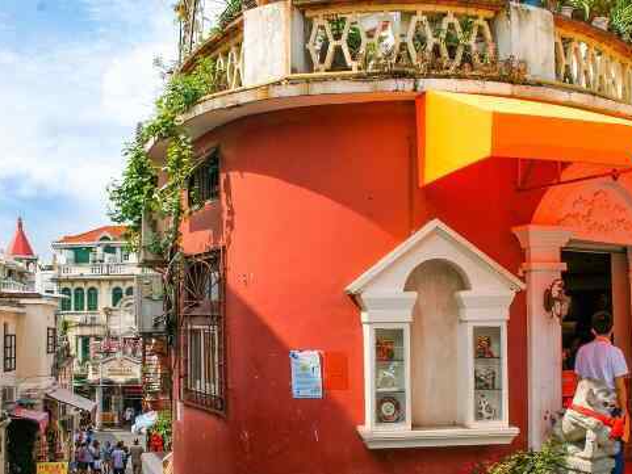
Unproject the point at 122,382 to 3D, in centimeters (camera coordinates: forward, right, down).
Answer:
(6393, -1300, 984)

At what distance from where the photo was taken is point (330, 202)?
27.4 ft

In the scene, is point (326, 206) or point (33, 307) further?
point (33, 307)

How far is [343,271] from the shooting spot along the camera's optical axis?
823cm

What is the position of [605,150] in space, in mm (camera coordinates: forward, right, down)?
(6989, 2196, -660)

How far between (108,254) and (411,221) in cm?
6792

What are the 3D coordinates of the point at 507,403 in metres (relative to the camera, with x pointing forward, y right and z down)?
(8.26, 1.71, 1.49)

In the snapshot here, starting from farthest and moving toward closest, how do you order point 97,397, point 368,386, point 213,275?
1. point 97,397
2. point 213,275
3. point 368,386

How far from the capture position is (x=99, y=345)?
6775 centimetres

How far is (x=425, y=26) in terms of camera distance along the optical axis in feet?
26.7

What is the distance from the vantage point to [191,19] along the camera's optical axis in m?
11.0

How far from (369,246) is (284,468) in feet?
6.92

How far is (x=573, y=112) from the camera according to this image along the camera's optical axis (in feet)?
26.6

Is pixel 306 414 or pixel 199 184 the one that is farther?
pixel 199 184

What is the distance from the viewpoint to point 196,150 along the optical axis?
994 centimetres

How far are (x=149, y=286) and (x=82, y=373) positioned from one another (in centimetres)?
5548

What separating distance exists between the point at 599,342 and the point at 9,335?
26.2 m

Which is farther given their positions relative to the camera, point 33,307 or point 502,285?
point 33,307

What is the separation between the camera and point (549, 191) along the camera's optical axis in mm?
8641

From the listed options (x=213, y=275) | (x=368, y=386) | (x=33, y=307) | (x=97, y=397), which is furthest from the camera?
(x=97, y=397)

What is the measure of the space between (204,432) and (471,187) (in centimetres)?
378

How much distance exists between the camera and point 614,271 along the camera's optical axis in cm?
1040

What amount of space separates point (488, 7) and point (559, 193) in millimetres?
1871
